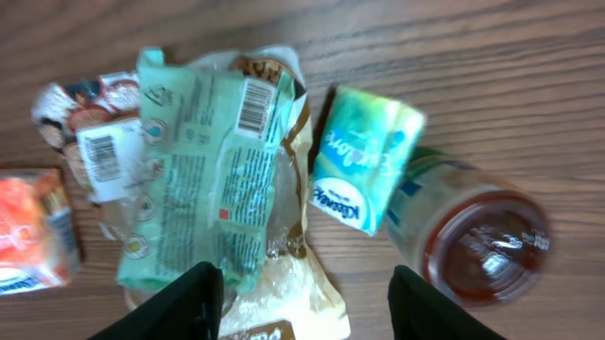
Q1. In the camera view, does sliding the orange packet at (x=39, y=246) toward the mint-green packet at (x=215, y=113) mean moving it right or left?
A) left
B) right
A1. B) right

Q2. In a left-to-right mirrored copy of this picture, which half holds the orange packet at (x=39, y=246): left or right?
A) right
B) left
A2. A) right

